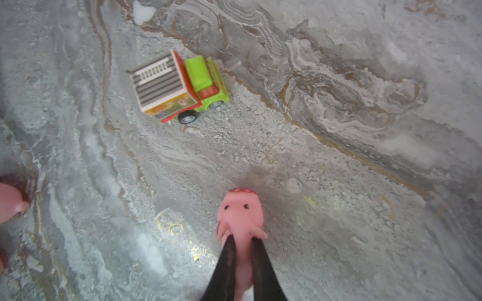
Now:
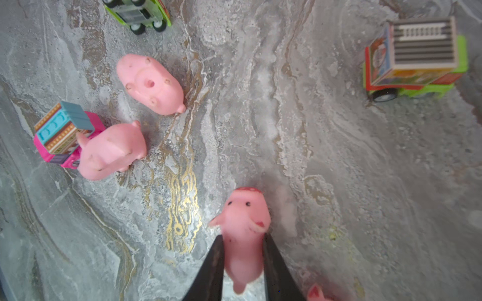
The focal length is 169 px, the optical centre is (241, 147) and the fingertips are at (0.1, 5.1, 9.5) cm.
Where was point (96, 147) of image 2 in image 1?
out of view
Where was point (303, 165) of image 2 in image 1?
[151, 206]
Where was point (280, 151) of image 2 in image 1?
[128, 203]
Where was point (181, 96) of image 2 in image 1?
[17, 193]
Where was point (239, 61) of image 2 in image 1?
[64, 134]
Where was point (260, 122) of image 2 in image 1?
[102, 183]
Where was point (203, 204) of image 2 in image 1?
[77, 288]
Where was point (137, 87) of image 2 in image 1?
out of view
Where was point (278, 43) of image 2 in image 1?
[93, 104]
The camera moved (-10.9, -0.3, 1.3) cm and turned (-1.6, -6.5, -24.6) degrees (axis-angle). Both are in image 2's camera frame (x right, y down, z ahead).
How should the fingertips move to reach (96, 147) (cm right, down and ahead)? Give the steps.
Same point in image 1: out of view, so can't triangulate
Depth by eye ≈ 11.7 cm
Right of the camera = (x − centre x) × depth ÷ focal length = (96 − 241) × 11.7 ÷ 169 = -10.0 cm
Down from the camera = (y − centre y) × depth ÷ focal length = (147 − 147) × 11.7 ÷ 169 = 0.0 cm
From the fingertips = (right, down, depth) − fingertips = (-10.0, 0.0, 11.7) − (0.1, 5.1, 9.5) = (-10.1, -5.1, 2.2) cm
Between the fingers? no
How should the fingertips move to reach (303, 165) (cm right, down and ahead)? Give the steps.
Same point in image 1: (151, 206)
Lens distortion: small
Corrected for the turn = (151, 206) rotated by (1.6, 6.5, 24.6) degrees = (160, 162)
Shift in x = 160 − 303 = -143 px
Pixels from centre = 160 − 241 = -81 px
Depth = (focal length × move right − pixels from centre × move ahead) ÷ shift = (169 × (-10.9) − (-81) × 1.3) ÷ (-143) = (-1842.1 − (-105.3)) ÷ (-143) = -1736.8 ÷ (-143) = 12.1 cm
Right of the camera = (x − centre x) × depth ÷ focal length = (303 − 241) × 12.1 ÷ 169 = 4.4 cm
Down from the camera = (y − centre y) × depth ÷ focal length = (165 − 147) × 12.1 ÷ 169 = 1.3 cm
From the fingertips = (right, down, depth) − fingertips = (4.4, 1.3, 12.1) − (0.1, 5.1, 9.5) = (4.3, -3.8, 2.6) cm
Between the fingers? no
